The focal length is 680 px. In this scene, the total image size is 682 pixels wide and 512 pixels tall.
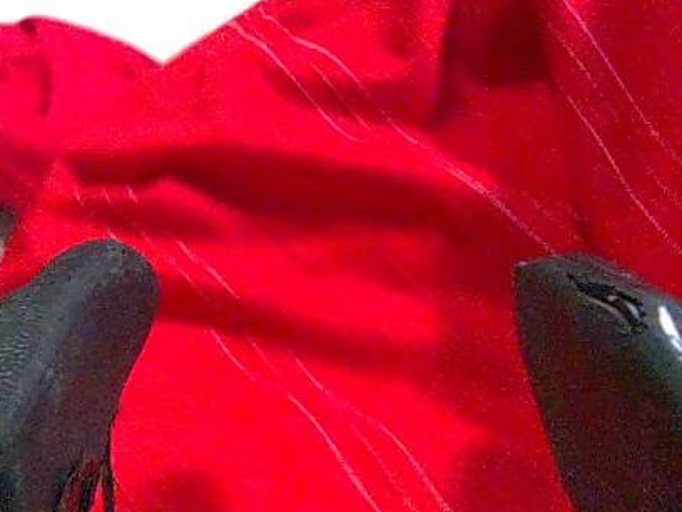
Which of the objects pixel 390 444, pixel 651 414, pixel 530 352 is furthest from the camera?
pixel 390 444

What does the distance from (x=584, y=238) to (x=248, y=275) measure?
0.275 feet

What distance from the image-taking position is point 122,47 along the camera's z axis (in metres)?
0.400

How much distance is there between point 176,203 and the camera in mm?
190

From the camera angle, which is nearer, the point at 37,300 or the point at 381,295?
the point at 37,300

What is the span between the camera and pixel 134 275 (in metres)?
0.089

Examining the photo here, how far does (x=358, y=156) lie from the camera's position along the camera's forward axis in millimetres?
182

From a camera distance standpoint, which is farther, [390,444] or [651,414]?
[390,444]

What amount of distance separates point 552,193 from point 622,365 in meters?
0.100

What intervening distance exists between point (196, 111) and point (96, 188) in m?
0.038

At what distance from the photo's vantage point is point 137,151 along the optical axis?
193mm

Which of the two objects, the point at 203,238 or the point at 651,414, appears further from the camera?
the point at 203,238

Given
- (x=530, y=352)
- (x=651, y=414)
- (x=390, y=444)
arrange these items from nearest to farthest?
(x=651, y=414)
(x=530, y=352)
(x=390, y=444)

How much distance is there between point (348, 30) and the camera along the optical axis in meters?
0.200

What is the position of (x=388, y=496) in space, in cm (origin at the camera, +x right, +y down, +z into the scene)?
(1.0, 5.3, 15.6)

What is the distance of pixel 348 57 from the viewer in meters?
0.194

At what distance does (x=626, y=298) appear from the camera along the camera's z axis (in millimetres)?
81

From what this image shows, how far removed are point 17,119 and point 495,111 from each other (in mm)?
242

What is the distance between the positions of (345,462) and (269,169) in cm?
7.8

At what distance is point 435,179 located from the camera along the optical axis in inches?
6.92

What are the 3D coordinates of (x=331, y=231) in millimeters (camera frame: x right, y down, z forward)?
(-3, -6, 185)

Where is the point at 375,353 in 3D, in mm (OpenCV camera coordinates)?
(8, 24, 174)

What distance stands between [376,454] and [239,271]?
0.059 m
